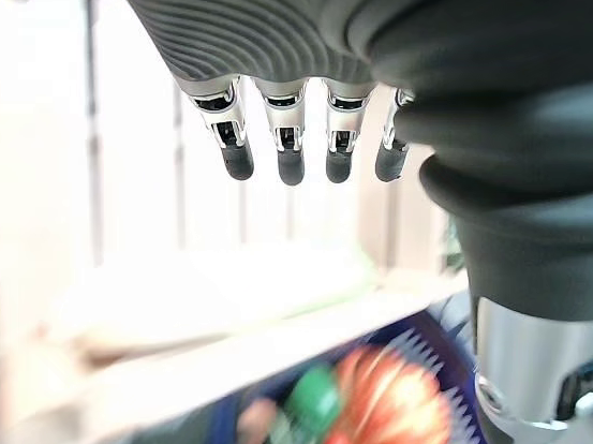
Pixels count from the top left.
**Between the spot at 104,255 and the spot at 218,174, which is at greater depth?**
the spot at 218,174

**Please tell me the depth of the spot at 198,163 as seen from the camera. A rough figure will do. Don't use digits.**
fifteen inches

**Estimate how far from the lens the spot at 566,422 is. A rough figure will do. Don't use digits.**
three inches

